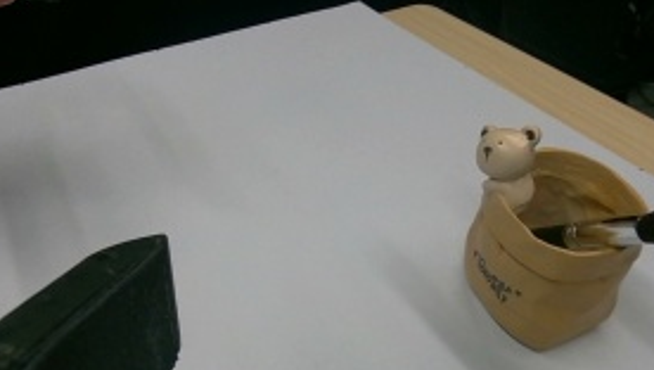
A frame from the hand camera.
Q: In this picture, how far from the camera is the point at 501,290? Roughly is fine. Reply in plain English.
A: The camera depth at the point at 501,290 is 25 centimeters.
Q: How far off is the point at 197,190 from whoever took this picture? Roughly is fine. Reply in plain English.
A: In this image, the depth of the point at 197,190 is roughly 38 centimeters.
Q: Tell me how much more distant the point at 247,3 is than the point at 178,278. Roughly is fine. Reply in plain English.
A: Compared with the point at 178,278, the point at 247,3 is farther from the lens by 65 centimeters.
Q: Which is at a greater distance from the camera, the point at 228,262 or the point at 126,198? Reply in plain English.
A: In terms of distance to the camera, between the point at 228,262 and the point at 126,198 the larger belongs to the point at 126,198.
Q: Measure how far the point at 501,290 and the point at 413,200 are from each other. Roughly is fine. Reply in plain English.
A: The estimated distance from the point at 413,200 to the point at 501,290 is 12 centimeters.
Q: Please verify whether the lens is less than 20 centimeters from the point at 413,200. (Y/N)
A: N.
